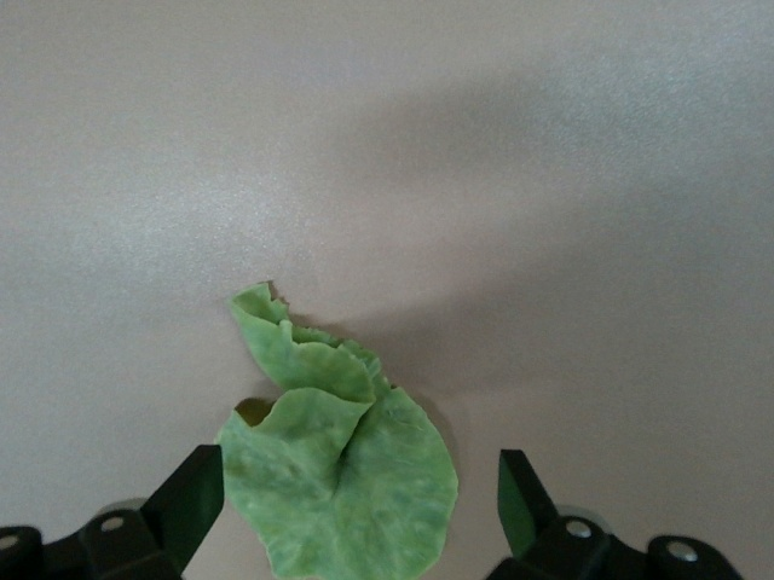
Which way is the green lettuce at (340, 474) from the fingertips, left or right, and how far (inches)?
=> 0.5 inches left
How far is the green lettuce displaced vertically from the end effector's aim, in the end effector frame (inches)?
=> 0.7 inches down
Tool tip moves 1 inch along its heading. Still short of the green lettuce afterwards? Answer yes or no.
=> yes
